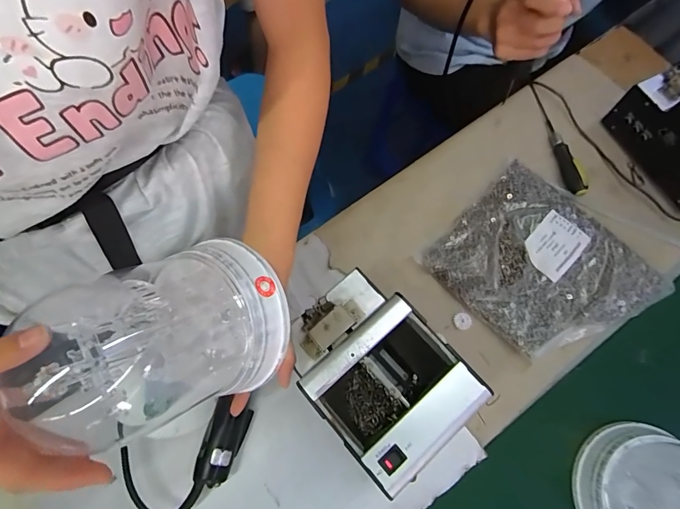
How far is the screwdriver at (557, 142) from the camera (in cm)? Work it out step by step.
Edge pixels: (530, 85), (585, 193)
True span parallel to the image plane ≈ 17.4 cm
Span in the image = √((585 - 530)² + (193 - 85)²) = 121 px
Focal length ≈ 390 px
Distance from the camera = focal length · true span / span in the image = 390 · 17.4 / 121 = 56.1 cm
